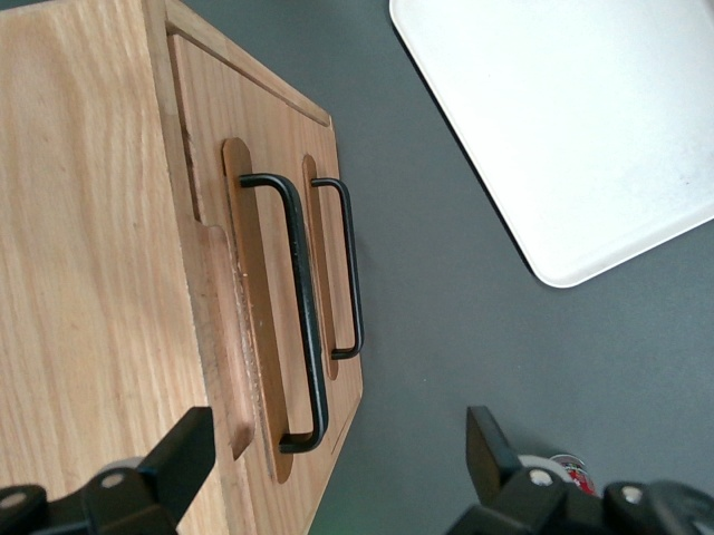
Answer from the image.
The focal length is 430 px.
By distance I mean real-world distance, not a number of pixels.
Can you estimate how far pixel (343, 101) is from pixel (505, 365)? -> about 36.6 cm
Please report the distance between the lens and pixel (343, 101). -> about 49.5 cm
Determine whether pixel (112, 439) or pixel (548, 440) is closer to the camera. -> pixel (112, 439)
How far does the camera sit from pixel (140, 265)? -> about 19.7 cm
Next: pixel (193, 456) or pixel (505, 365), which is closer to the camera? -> pixel (193, 456)
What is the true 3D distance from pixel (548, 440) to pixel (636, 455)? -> about 10.0 cm
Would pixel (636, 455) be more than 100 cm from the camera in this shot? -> no
